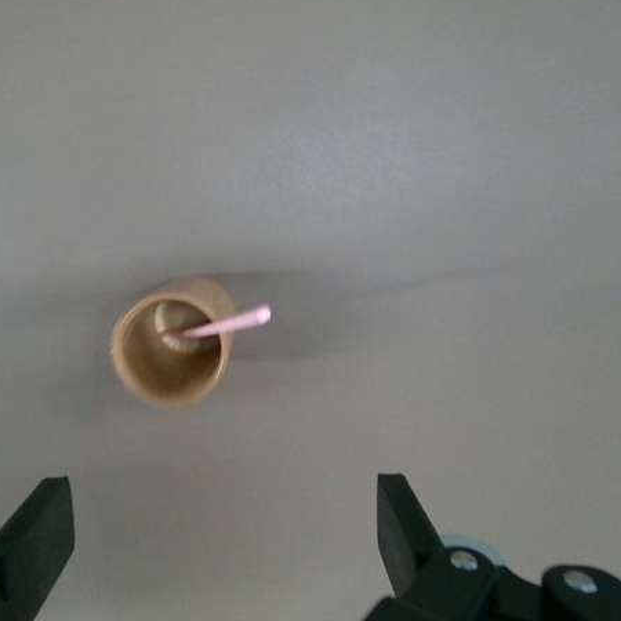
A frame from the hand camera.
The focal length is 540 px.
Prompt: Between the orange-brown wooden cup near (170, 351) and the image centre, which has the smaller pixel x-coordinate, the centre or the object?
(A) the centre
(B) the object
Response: B

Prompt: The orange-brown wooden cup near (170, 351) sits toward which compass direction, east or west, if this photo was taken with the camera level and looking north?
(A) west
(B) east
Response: A

